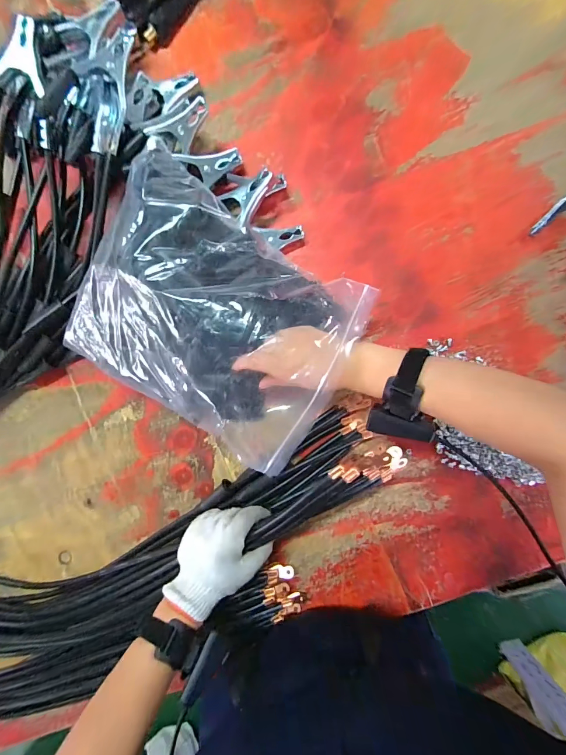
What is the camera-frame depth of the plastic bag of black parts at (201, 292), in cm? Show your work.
Edge pixels: (97, 249), (328, 402)
True span across the view ~ 31.8 cm
Span in the image = sqrt((328 - 97)**2 + (402 - 249)**2) = 277 px
Focal length ~ 340 px
Depth = focal length * true span / span in the image = 340 * 31.8 / 277 = 39.0 cm
